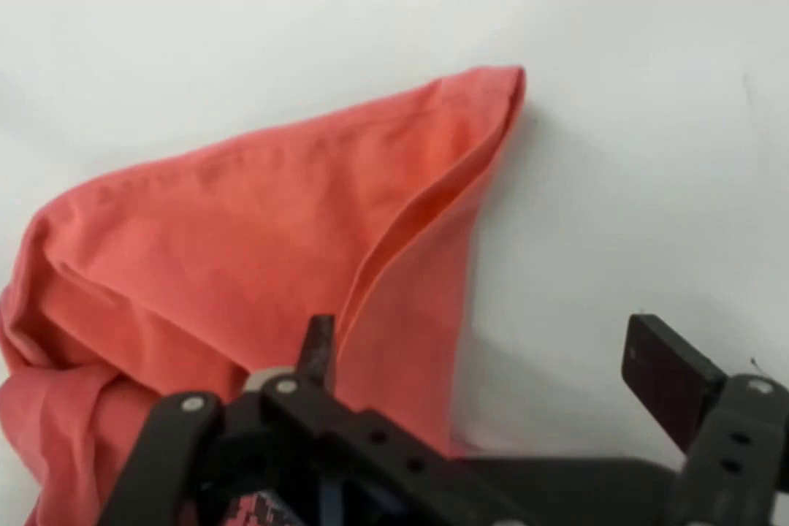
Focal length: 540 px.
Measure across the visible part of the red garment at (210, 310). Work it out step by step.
Actual span: about 20.6 cm
Edge pixels: (3, 354), (466, 258)
Apparent span = sqrt((466 - 3)^2 + (354 - 258)^2) = 473 px
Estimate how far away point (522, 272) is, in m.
0.208
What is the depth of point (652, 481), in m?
0.090
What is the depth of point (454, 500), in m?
0.075
